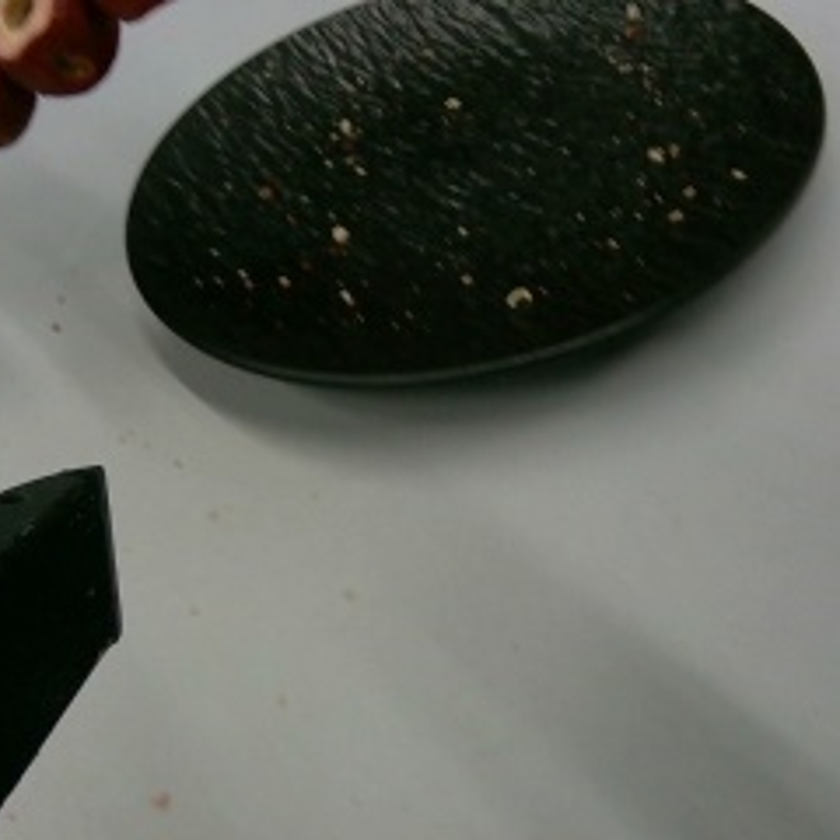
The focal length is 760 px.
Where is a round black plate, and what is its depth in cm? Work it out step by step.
Position in the image: (474, 173)
Edges: (138, 192), (799, 192)
Apparent size = 799 - 138 = 661 px
True size ≈ 19.6 cm
Distance = focal length × true size / apparent size = 760 × 19.6 / 661 = 22.5 cm
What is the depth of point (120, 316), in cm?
24.9
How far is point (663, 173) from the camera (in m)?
0.213
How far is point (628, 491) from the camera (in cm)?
17.0
